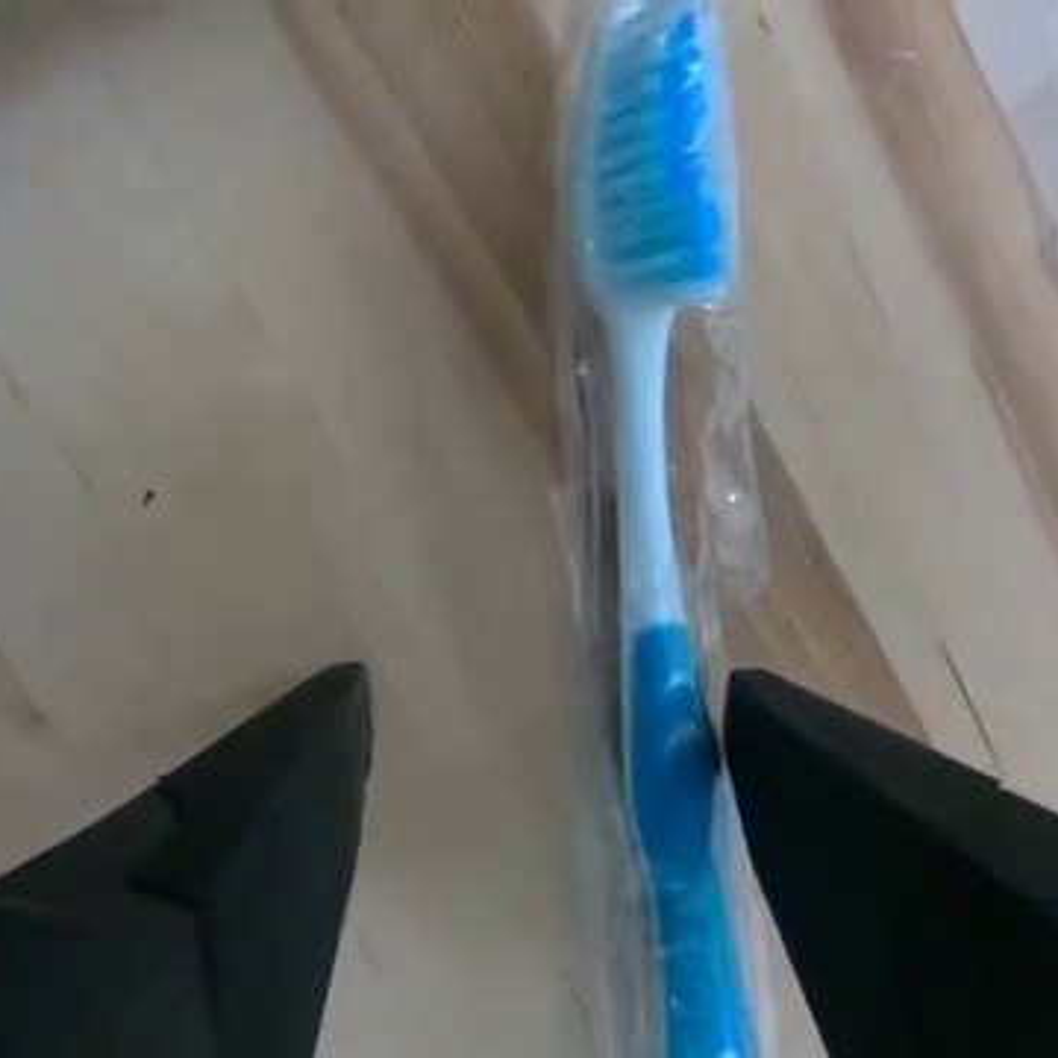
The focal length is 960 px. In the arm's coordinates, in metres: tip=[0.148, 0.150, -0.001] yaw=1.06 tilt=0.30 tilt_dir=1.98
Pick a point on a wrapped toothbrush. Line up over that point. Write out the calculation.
Wrapped toothbrush: at (656, 559)
Where the gripper would land: (547, 701)
Offset right in the picture: about 0.011 m
Offset up in the picture: about 0.017 m
Picture right, in the arm's axes = (cos(yaw), sin(yaw)) = (cos(1.06), sin(1.06)) = (0.489, 0.872)
Picture up, in the arm's axes = (-sin(yaw), cos(yaw)) = (-0.872, 0.489)
Move = offset right * picture right + offset up * picture up = 0.011 * (0.489, 0.872) + 0.017 * (-0.872, 0.489) = (-0.009, 0.018) m
New position = tip + move = (0.148, 0.150) + (-0.009, 0.018) = (0.139, 0.168) m
Distance to move = sqrt((-0.009)^2 + 0.018^2) = 0.02012 m
Lined up already (within 0.02 m)? 0.02012 >= 0.02, so no
